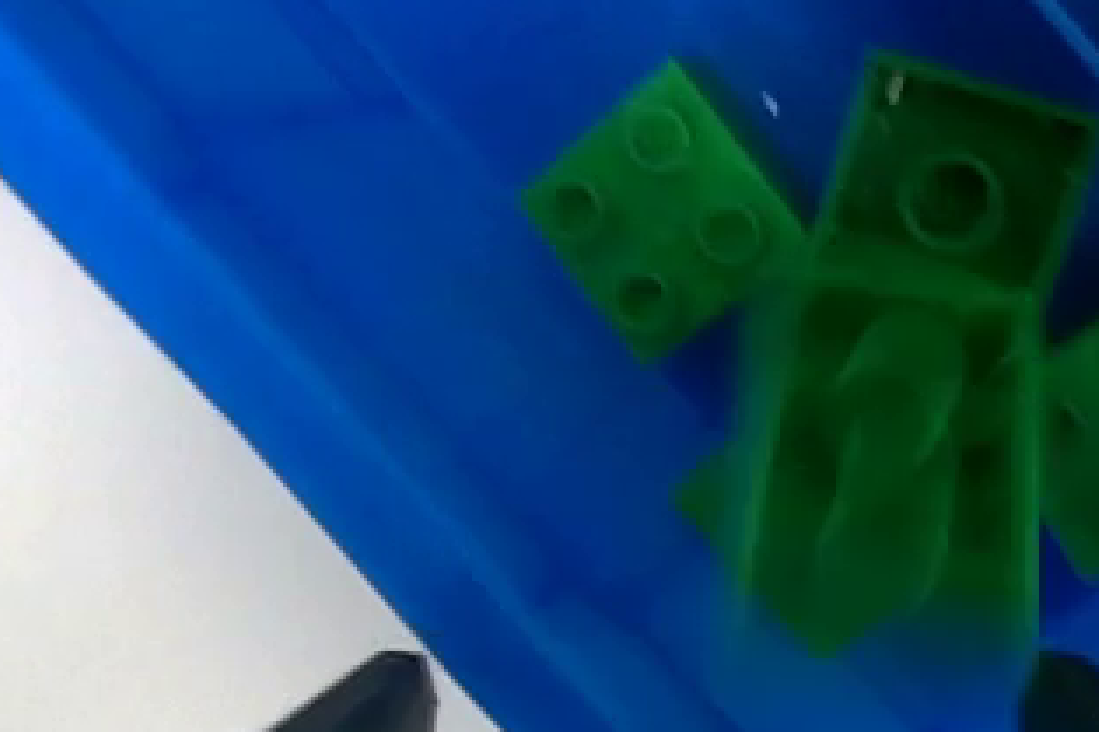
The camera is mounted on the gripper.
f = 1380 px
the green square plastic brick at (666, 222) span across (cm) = 3.1
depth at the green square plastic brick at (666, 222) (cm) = 19.8
